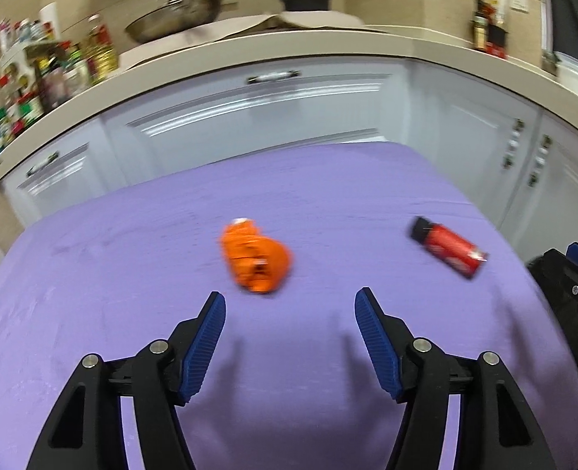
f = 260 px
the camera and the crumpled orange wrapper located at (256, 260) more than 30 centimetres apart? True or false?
false
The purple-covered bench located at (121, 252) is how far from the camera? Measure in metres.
0.229
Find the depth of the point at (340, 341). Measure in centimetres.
15.0
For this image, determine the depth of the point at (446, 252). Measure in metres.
0.172
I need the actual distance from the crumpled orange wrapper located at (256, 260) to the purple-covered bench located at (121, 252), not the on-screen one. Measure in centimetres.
17.1
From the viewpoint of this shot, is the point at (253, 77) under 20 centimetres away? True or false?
false
